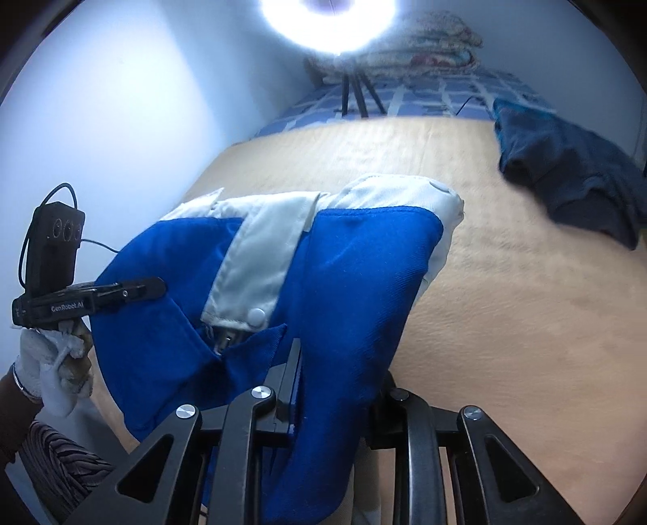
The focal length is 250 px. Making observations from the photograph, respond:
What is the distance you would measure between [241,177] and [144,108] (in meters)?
0.35

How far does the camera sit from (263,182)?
17.69 inches

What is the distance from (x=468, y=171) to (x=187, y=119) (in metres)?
0.69

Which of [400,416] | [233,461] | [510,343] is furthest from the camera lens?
[510,343]

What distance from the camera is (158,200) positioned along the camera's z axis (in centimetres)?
51.3

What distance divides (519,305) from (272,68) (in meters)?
1.05

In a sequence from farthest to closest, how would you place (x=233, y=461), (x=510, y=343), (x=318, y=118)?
1. (x=318, y=118)
2. (x=510, y=343)
3. (x=233, y=461)

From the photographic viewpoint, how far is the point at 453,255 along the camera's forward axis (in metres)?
0.23

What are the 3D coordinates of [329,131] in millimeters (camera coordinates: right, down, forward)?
(11, -342, 505)

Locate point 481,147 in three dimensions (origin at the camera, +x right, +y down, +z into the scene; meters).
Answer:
(0.270, -0.225, 0.321)

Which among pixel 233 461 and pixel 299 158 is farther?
pixel 299 158

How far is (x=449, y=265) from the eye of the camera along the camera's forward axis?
0.757 feet

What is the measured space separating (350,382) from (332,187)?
0.33 meters

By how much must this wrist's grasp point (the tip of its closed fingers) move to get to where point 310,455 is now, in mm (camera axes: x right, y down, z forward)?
(-6, 28, -55)

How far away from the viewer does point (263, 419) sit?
6.8 centimetres

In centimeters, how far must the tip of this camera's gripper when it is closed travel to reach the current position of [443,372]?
11.3

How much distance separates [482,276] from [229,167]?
597mm

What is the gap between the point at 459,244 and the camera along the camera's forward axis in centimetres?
23.9

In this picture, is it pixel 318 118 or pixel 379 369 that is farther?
pixel 318 118

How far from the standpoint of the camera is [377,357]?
0.09 m

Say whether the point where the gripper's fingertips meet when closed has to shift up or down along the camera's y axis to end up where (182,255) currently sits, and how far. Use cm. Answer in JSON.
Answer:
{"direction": "up", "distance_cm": 5.4}

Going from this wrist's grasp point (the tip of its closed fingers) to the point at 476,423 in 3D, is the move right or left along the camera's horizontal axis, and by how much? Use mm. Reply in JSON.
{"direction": "right", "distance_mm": 46}

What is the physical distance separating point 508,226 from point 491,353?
15.7 centimetres

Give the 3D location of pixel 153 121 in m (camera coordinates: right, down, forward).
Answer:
(-0.434, -0.398, 0.422)

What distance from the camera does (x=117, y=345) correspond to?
5.77 inches

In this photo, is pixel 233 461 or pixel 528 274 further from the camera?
pixel 528 274

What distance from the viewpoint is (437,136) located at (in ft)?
1.23
